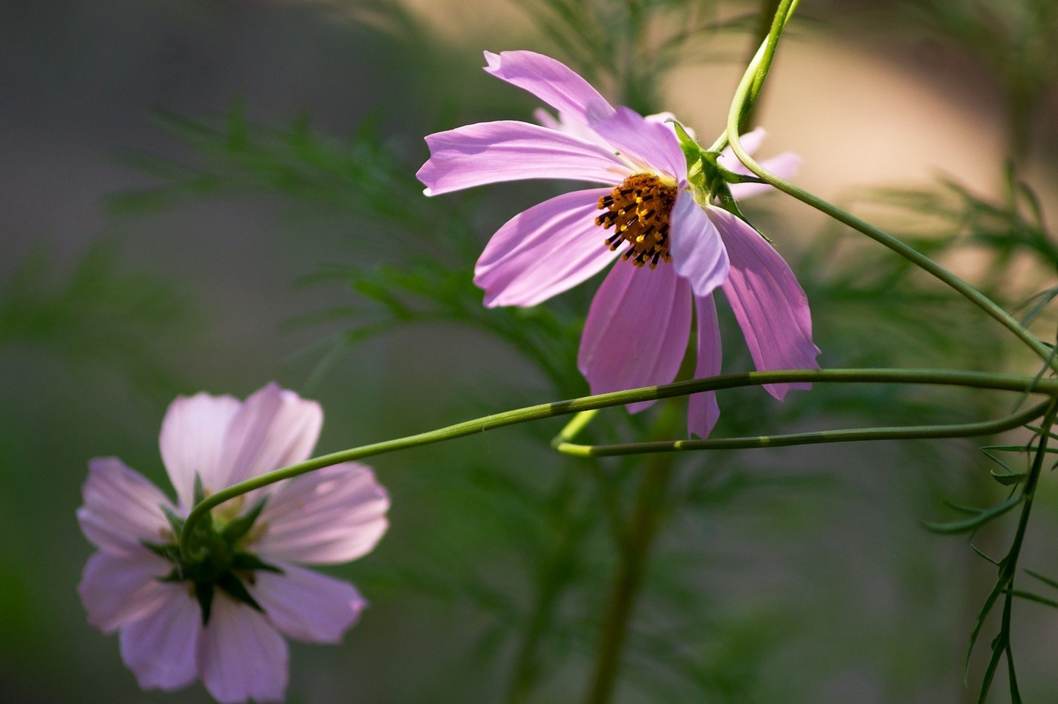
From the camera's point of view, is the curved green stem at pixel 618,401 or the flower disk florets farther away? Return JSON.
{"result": "flower disk florets"}
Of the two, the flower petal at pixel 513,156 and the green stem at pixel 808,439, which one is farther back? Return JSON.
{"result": "flower petal"}
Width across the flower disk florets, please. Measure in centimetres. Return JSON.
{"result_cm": 1.5}
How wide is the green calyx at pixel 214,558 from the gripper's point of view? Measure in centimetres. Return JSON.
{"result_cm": 2.3}
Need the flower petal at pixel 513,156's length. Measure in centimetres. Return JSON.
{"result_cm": 2.9}
